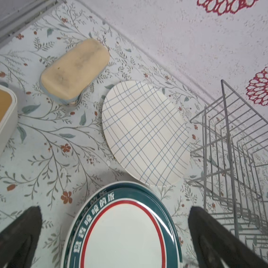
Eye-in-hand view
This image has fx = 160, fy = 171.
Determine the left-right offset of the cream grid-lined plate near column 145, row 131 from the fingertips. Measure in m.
From here, 0.073 m right.

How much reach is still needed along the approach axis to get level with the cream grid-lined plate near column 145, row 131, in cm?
Still 26.7 cm.

